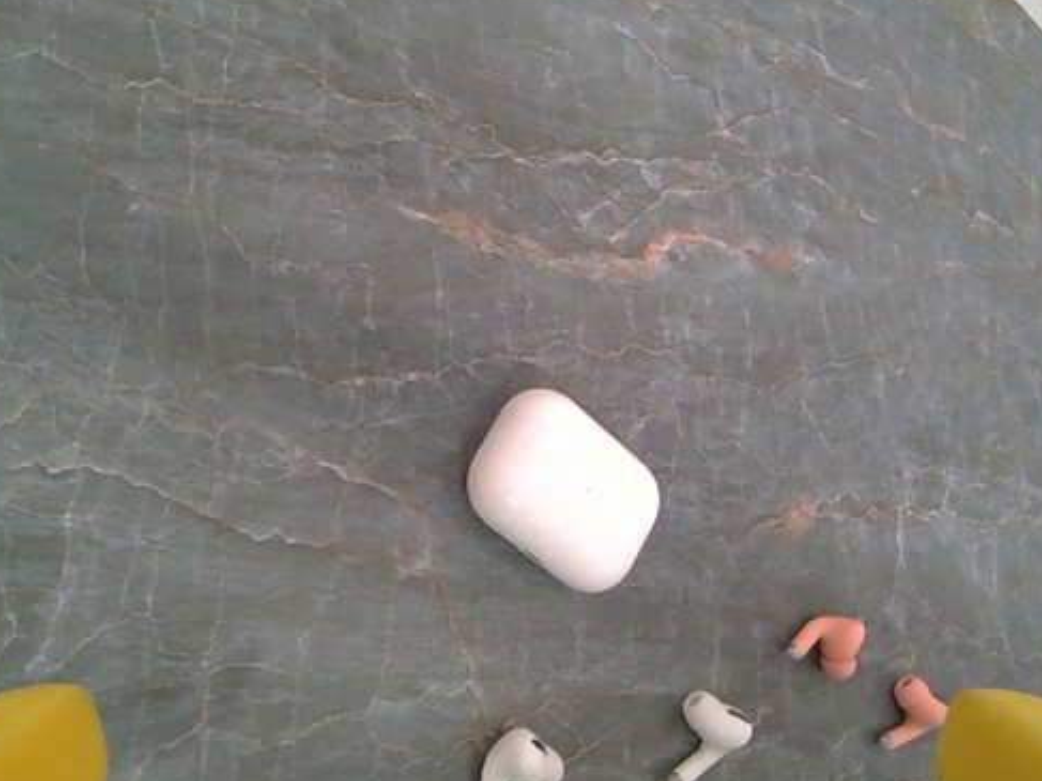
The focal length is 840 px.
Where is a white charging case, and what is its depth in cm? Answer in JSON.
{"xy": [553, 480], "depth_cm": 23.6}
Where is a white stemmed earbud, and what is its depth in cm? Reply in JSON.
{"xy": [521, 762], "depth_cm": 22.7}
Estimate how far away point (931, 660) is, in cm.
34.6
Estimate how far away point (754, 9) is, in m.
0.344
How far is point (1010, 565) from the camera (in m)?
0.385
